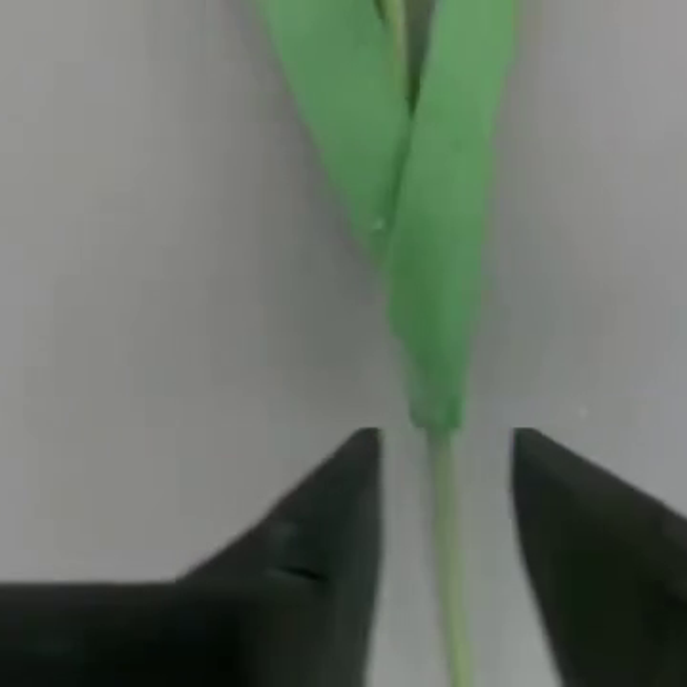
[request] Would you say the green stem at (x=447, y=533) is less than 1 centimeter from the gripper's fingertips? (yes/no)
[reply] No
